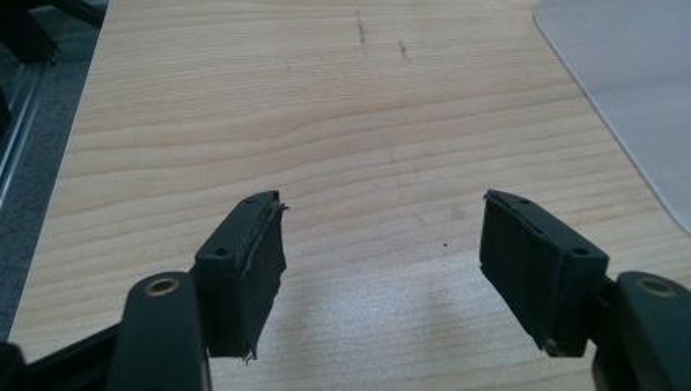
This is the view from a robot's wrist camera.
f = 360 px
<question>Between the spot at (x=602, y=95) and the spot at (x=431, y=355), what's closest to the camera?</question>
<answer>The spot at (x=431, y=355).</answer>
<question>Estimate the distance from the camera to the spot at (x=382, y=263).</question>
<answer>15.1 cm.</answer>
<question>Tell me the distance from the viewpoint to the spot at (x=308, y=65).</question>
<answer>21.4 cm.</answer>
<question>How far back from the lens is the spot at (x=519, y=114)?</question>
<answer>19.2 cm.</answer>
<question>What's the camera depth reading for the spot at (x=33, y=171)?</question>
<answer>126.1 cm.</answer>
<question>depth of the spot at (x=277, y=269)</question>
<answer>9.7 cm.</answer>
<question>For the log: distance between the spot at (x=519, y=114) and the spot at (x=382, y=263)?</question>
<answer>11.5 cm.</answer>
